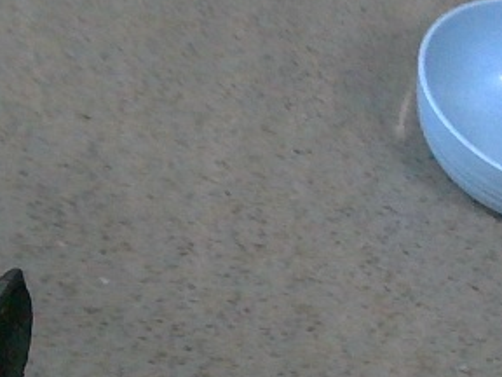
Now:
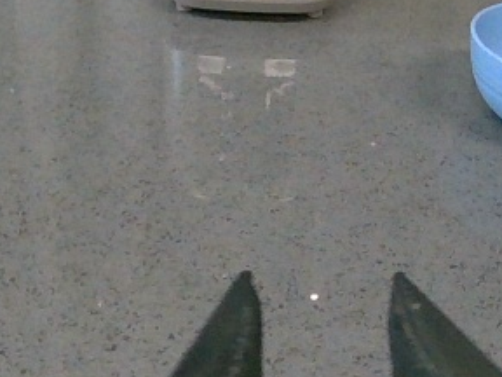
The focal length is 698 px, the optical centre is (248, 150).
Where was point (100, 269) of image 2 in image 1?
[335, 332]
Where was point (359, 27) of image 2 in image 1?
out of view
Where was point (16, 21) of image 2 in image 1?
out of view
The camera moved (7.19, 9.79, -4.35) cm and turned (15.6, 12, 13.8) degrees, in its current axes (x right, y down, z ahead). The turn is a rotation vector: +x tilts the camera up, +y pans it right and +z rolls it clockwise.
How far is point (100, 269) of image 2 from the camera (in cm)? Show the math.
Match in image 1: (335, 332)
Lens distortion: small
With the camera's turn undone = (335, 332) rotated by (-15.6, -12, -13.8) degrees = (260, 540)
Parallax in y = 540 − 269 = 271 px
Pixels from centre = 540 − 150 = 390 px
Depth = (focal length × move down − pixels from centre × move ahead) / parallax = (698 × 9.79 − 390 × (-4.35)) / 271 = (6833.42 − (-1696.5)) / 271 = 8529.92 / 271 = 31.5 cm
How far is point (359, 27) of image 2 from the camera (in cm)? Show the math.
Match in image 1: out of view, so can't triangulate
Estimated depth ≈ 56.7 cm
